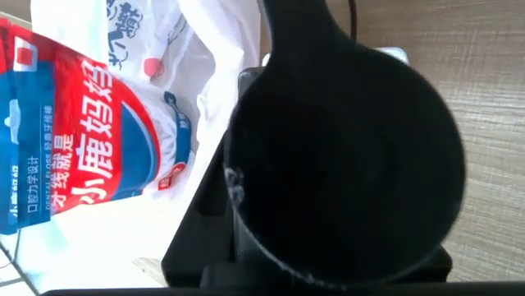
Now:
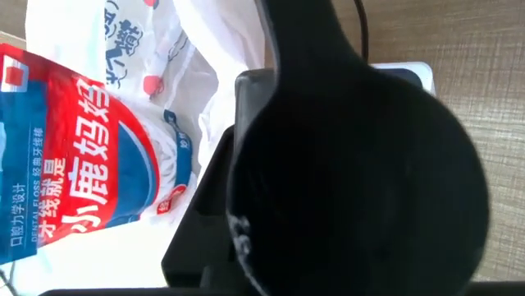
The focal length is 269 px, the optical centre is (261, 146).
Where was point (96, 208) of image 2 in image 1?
[102, 181]
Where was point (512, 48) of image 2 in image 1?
[486, 36]
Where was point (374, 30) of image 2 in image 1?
[363, 17]
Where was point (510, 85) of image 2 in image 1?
[482, 71]
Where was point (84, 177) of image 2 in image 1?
[90, 152]
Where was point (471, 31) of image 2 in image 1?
[451, 19]
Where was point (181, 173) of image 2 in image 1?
[181, 152]
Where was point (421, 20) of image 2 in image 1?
[406, 8]
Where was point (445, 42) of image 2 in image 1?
[427, 29]
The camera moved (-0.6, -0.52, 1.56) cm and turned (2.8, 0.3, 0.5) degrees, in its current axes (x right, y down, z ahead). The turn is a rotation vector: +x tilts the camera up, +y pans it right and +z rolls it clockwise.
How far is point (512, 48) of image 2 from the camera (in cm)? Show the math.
In image 1: (486, 36)
Lens distortion: small
With the camera's turn undone = (486, 36) rotated by (-2.8, -0.3, -0.5) degrees = (479, 50)
Parallax in x = 479 - 512 = -33 px
Pixels from centre = 479 - 261 = 218 px
Depth = (focal length * move right - pixels from centre * move ahead) / parallax = (269 * (-0.6) - 218 * 1.56) / (-33) = (-161.4 - 340.08) / (-33) = -501.48 / (-33) = 15.2 cm
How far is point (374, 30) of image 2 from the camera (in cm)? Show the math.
In image 1: (363, 17)
Lens distortion: small
With the camera's turn undone = (363, 17) rotated by (-2.8, -0.3, -0.5) degrees = (358, 32)
Parallax in x = 358 - 374 = -16 px
Pixels from centre = 358 - 261 = 97 px
Depth = (focal length * move right - pixels from centre * move ahead) / parallax = (269 * (-0.6) - 97 * 1.56) / (-16) = (-161.4 - 151.32) / (-16) = -312.72 / (-16) = 19.5 cm
